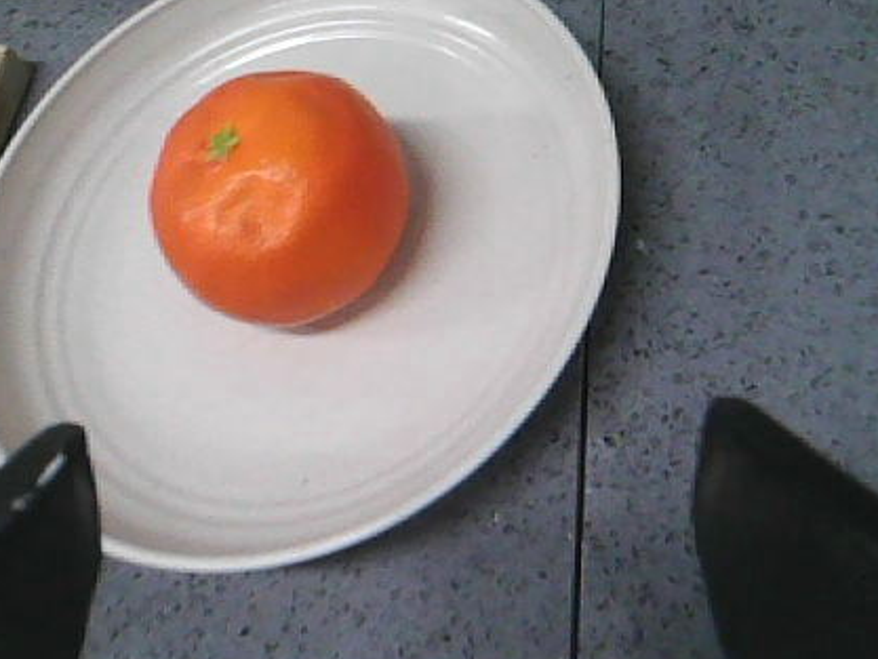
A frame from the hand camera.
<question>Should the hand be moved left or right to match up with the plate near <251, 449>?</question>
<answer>left</answer>
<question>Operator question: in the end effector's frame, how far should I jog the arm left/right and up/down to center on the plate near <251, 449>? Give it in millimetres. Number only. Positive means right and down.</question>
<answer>(-39, 88)</answer>
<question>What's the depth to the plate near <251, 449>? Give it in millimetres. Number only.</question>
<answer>278</answer>
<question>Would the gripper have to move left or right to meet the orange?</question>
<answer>left</answer>
